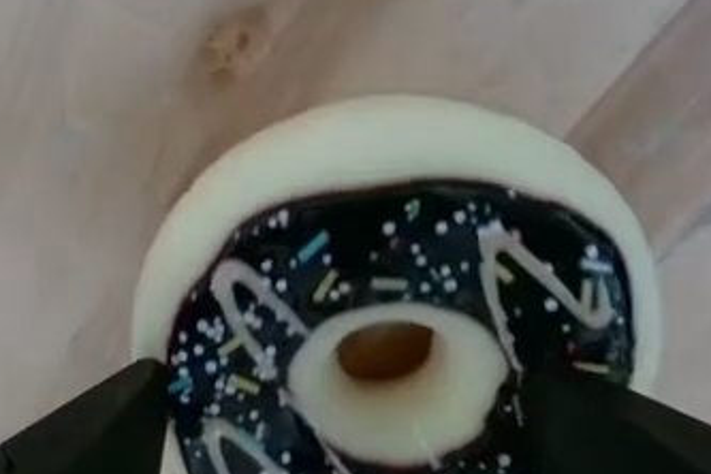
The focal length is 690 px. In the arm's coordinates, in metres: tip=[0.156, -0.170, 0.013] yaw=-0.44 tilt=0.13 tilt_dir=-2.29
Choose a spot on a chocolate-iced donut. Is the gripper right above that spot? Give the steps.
Chocolate-iced donut: pixel (391, 372)
Where the gripper would land: (343, 382)
Error right in the picture ≈ 0.008 m
Error up in the picture ≈ 0.000 m
Picture right, in the arm's axes = (cos(yaw), sin(yaw)) = (cos(-0.44), sin(-0.44)) = (0.905, -0.426)
Picture up, in the arm's axes = (-sin(yaw), cos(yaw)) = (0.426, 0.905)
Move = error right × picture right + error up × picture up = 0.008 × (0.905, -0.426) + 0.000 × (0.426, 0.905) = (0.007, -0.003) m
Target = tip + move = (0.156, -0.170) + (0.007, -0.003) = (0.163, -0.173) m
Length of the move = √(0.007² + (-0.003)²) = 0.008 m
Lined up (within 0.02 m)? 0.008 < 0.02, so yes
